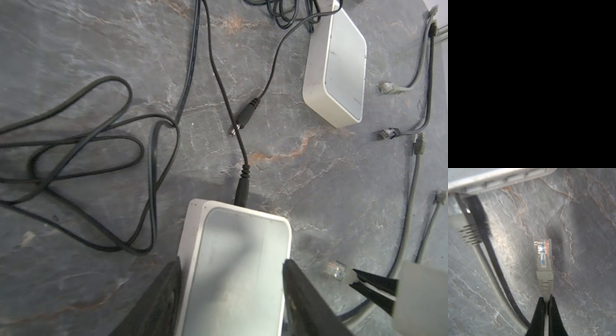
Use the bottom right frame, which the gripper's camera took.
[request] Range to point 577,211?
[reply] Estimated at 7.7 centimeters.
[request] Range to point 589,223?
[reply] Estimated at 7.9 centimeters.
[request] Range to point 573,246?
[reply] Estimated at 8.8 centimeters.
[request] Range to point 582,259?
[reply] Estimated at 9.2 centimeters.
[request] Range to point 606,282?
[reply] Estimated at 10.1 centimeters.
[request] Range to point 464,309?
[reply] Estimated at 12.2 centimeters.
